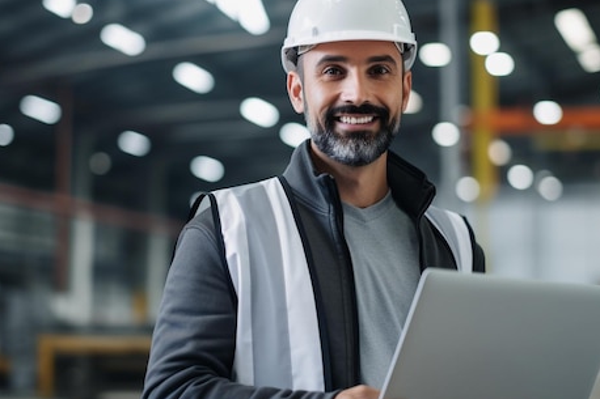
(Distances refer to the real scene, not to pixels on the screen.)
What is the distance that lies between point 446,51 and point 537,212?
668 inches

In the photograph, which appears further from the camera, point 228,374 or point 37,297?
point 37,297

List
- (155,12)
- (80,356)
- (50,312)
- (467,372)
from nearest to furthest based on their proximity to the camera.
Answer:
1. (467,372)
2. (155,12)
3. (80,356)
4. (50,312)

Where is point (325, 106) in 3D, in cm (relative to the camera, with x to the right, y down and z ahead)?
(5, -17, 160)

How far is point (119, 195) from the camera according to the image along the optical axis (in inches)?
822

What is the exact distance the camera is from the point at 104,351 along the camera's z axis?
11200 millimetres

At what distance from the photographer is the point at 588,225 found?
89.3ft

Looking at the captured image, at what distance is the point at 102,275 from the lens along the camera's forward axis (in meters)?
21.6

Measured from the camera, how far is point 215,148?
19227mm

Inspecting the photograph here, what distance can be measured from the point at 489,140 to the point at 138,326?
281 inches

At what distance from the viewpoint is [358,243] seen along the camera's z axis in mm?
1628

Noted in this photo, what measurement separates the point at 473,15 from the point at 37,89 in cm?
671

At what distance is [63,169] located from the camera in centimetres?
1708

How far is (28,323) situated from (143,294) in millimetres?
9892

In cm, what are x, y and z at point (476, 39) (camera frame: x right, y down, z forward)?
(255, -231, 1246)

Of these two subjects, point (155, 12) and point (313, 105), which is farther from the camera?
point (155, 12)

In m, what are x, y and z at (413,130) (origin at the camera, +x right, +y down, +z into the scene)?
(2.60, -1.59, 19.72)

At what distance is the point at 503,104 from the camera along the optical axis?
20.1 metres

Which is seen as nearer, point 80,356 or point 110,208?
point 80,356

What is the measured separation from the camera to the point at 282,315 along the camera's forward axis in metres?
1.46

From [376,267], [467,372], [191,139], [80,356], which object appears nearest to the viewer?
[467,372]

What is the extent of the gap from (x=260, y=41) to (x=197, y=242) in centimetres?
845

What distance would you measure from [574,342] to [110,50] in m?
9.48
